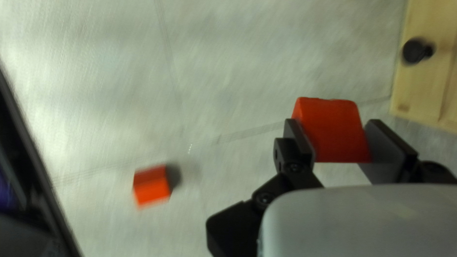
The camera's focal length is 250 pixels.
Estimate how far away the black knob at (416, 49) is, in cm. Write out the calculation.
Actual size ≈ 2.9 cm
Opposite edges: (411, 38), (421, 60)
Apparent size = √((421 − 411)² + (60 − 38)²) = 24 px
Distance from the camera = focal length × actual size ÷ apparent size = 250 × 2.9 ÷ 24 = 30.2 cm
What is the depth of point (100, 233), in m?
0.339
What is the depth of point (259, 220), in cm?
9.6
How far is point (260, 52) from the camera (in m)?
0.314
